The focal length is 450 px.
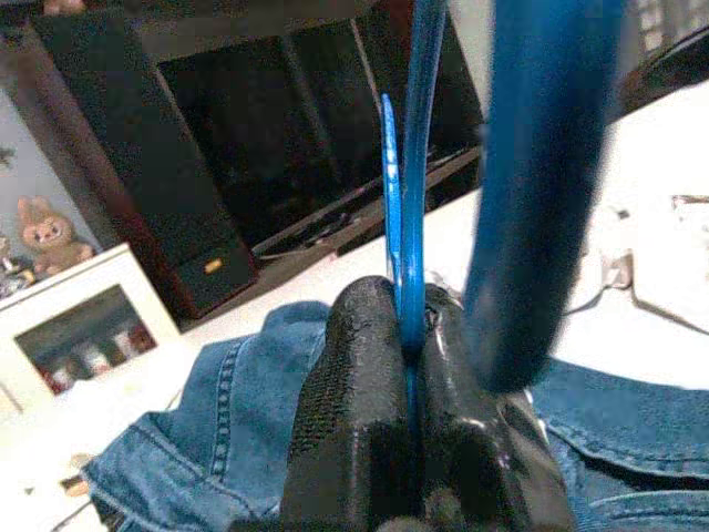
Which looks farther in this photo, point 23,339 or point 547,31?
point 23,339

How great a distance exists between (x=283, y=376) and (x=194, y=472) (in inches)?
2.70

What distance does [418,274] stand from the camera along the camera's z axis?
0.079 metres

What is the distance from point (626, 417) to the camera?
0.216 metres

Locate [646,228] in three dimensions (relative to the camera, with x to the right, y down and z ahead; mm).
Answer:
(211, -27, 325)

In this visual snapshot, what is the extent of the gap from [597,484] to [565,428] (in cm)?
2.8

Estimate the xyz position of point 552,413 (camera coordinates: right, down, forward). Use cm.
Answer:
(10.1, 7.6, 23.2)

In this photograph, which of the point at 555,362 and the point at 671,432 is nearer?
the point at 671,432

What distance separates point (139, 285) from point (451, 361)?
1.214 meters

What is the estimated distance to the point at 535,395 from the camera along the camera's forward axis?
256 mm

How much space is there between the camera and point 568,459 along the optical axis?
20.0 centimetres

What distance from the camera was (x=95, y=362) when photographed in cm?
109.6

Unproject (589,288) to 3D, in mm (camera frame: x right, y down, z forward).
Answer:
(173, 17, 333)

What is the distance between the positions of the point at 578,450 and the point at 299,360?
15.2 centimetres

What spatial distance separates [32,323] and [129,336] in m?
0.207

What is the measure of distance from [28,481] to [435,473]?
0.438m

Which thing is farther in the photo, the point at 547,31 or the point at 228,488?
the point at 228,488

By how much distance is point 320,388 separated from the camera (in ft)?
0.216

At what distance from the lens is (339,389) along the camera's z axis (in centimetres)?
6.3

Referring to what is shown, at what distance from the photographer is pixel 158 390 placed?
0.520 m

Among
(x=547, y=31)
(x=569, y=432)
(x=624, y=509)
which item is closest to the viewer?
(x=547, y=31)

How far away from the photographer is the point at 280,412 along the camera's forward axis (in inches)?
10.38

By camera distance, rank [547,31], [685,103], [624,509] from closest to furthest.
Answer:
1. [547,31]
2. [624,509]
3. [685,103]
